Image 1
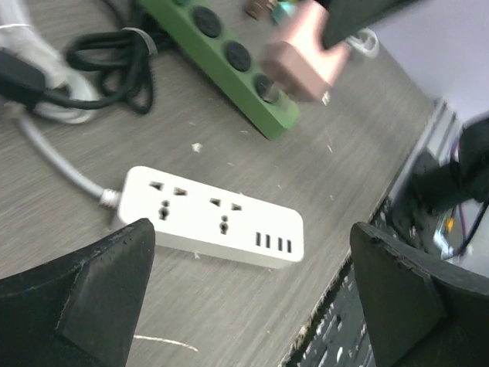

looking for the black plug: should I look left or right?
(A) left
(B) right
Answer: A
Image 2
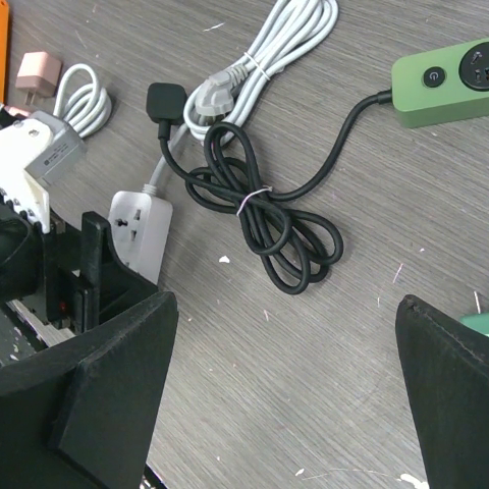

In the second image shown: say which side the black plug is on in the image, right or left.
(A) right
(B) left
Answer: B
